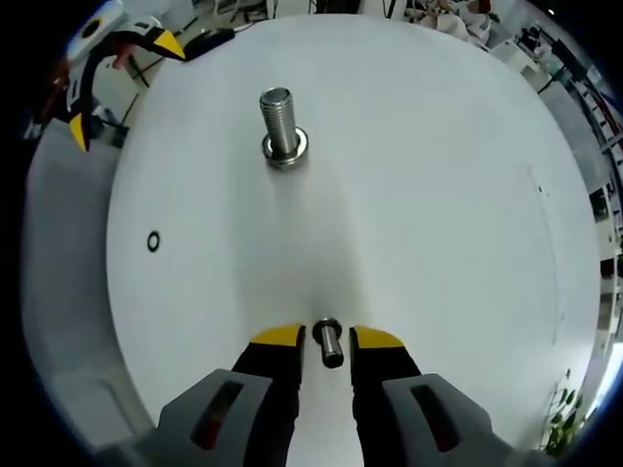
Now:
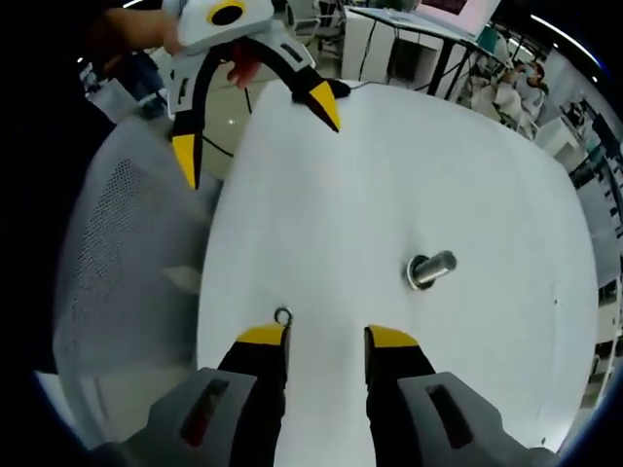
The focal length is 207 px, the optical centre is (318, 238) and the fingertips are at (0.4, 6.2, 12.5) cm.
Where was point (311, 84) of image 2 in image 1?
[155, 37]
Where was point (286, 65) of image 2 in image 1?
[136, 36]
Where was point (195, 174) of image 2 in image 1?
[85, 142]
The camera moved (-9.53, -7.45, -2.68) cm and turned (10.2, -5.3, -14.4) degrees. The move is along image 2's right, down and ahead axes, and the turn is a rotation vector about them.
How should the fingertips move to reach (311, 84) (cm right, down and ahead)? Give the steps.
Match in image 1: (155, 37)
Lens distortion: too large to triangulate
Depth ≈ 14.9 cm
Right of the camera ≈ -0.6 cm
Down from the camera ≈ -13.9 cm
From the fingertips = (right, down, depth) − fingertips = (-0.6, -13.9, 14.9) − (0.4, 6.2, 12.5) = (-1.0, -20.1, 2.4) cm
Between the fingers? no
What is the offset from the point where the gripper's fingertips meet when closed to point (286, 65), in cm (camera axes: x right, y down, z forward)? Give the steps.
Match in image 1: (136, 36)
Lens distortion: too large to triangulate
Depth ≈ 13.6 cm
Right of the camera ≈ -2.9 cm
Down from the camera ≈ -15.5 cm
From the fingertips = (right, down, depth) − fingertips = (-2.9, -15.5, 13.6) − (0.4, 6.2, 12.5) = (-3.3, -21.7, 1.1) cm
Between the fingers? no
